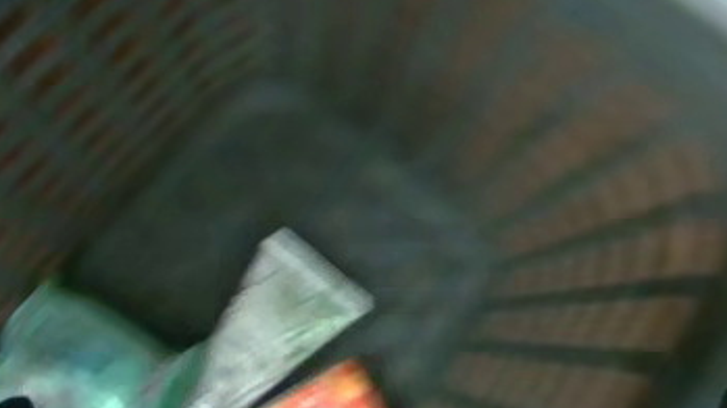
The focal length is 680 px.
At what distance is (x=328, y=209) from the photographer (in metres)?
0.459

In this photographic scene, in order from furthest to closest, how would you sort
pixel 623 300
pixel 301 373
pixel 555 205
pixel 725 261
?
pixel 301 373 → pixel 555 205 → pixel 623 300 → pixel 725 261

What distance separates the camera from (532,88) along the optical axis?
1.015 feet

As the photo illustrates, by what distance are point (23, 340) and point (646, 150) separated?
13.66 inches

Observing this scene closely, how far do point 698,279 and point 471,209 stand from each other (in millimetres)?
215

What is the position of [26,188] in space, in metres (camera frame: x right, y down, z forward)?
(-0.166, -0.008, 0.338)

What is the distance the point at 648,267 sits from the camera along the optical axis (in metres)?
0.282

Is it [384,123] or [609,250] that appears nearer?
[609,250]

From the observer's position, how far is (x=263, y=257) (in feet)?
1.400

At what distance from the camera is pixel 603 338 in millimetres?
282

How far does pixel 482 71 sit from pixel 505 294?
0.521 ft

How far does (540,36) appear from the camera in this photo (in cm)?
28.0

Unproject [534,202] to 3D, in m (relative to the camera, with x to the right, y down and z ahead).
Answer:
(0.098, -0.001, 0.384)

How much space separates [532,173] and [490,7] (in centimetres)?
10.8

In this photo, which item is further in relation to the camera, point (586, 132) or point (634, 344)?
point (586, 132)

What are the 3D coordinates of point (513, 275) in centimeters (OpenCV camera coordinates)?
(9.5, 4.5, 42.4)

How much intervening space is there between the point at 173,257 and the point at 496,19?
0.261m

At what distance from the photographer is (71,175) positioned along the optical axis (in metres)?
0.366

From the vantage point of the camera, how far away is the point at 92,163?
1.233 ft

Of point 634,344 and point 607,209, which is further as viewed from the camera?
point 607,209

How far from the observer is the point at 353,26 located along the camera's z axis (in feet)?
1.214

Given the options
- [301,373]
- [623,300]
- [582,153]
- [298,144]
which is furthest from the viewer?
[298,144]

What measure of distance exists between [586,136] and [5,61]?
0.811 ft
